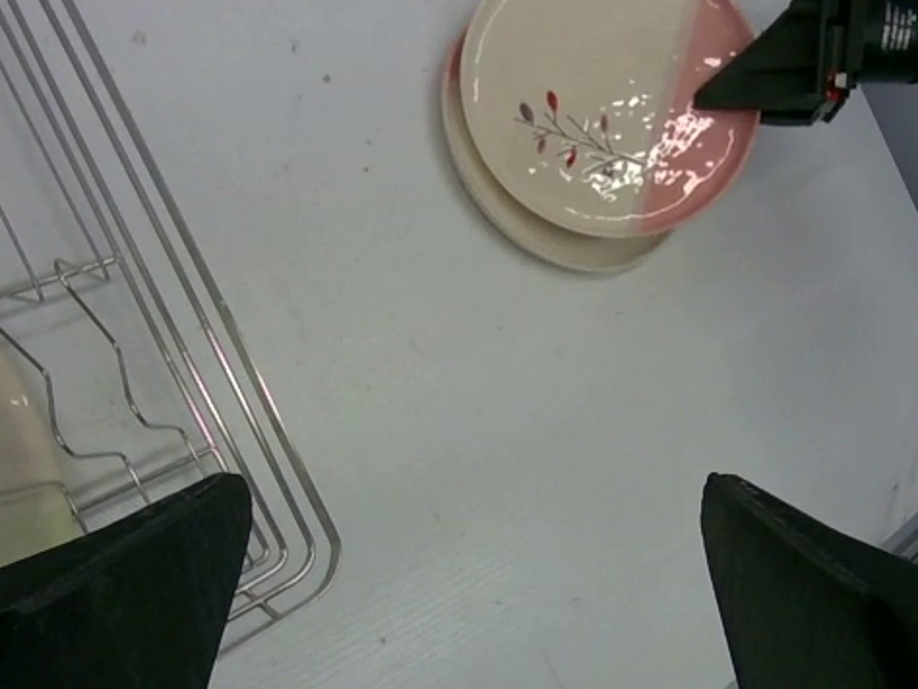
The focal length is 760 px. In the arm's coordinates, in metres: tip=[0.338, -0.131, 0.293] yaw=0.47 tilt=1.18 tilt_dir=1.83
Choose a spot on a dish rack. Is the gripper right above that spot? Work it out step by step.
Dish rack: at (22, 173)
Going straight down, the gripper lands at: (247, 557)
Error right in the picture ≈ -0.128 m
Error up in the picture ≈ 0.191 m
Picture right, in the arm's axes = (cos(yaw), sin(yaw)) = (cos(0.47), sin(0.47)) = (0.892, 0.453)
Picture up, in the arm's axes = (-sin(yaw), cos(yaw)) = (-0.453, 0.892)
Move = error right × picture right + error up × picture up = -0.128 × (0.892, 0.453) + 0.191 × (-0.453, 0.892) = (-0.201, 0.112) m
Goal = tip + move = (0.338, -0.131) + (-0.201, 0.112) = (0.137, -0.019) m
Distance to move = √((-0.201)² + 0.112²) = 0.230 m
Lined up (within 0.02 m)? 0.230 ≥ 0.02, so no
